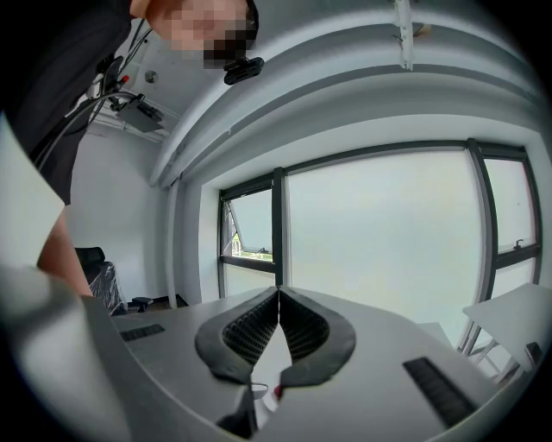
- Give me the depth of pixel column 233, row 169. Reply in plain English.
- The depth of pixel column 233, row 169 is 42.9 inches.
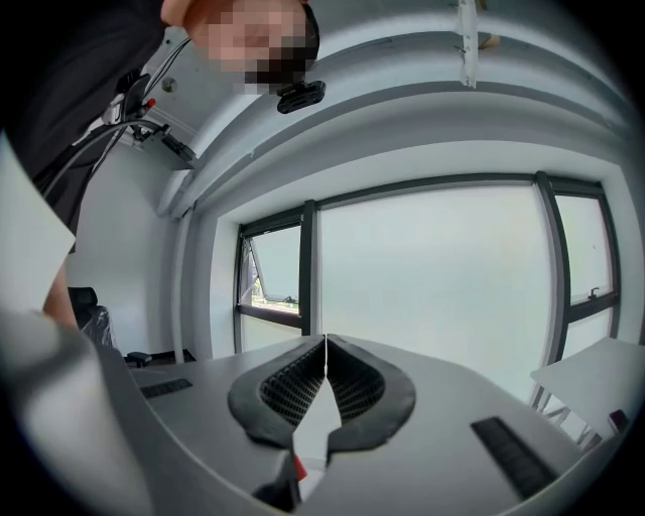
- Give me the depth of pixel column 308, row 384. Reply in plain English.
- The depth of pixel column 308, row 384 is 3.3 inches.
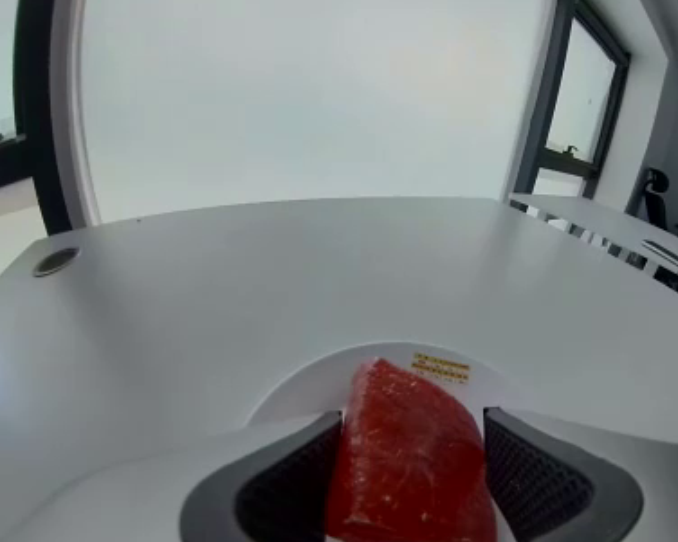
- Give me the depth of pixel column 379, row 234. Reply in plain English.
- The depth of pixel column 379, row 234 is 14.6 inches.
